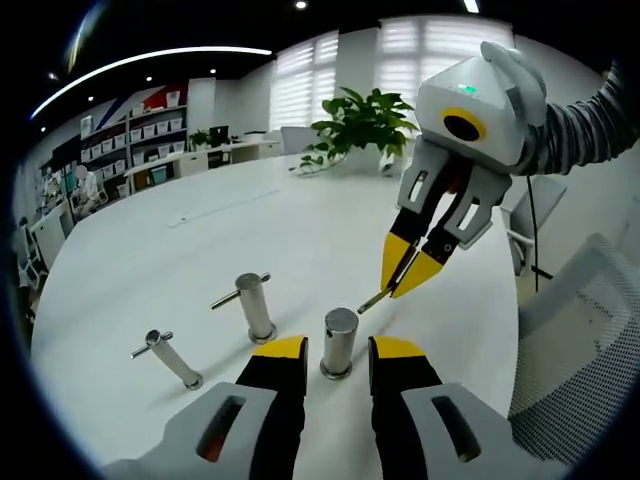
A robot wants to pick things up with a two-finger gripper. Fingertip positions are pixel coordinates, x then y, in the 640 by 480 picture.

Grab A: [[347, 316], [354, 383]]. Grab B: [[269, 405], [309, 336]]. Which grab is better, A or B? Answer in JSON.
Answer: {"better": "A", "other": "slips"}

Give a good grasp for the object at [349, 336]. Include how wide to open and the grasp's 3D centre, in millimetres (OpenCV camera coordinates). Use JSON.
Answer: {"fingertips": [[295, 343], [381, 349]], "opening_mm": 60, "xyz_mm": [3, 71, 133]}

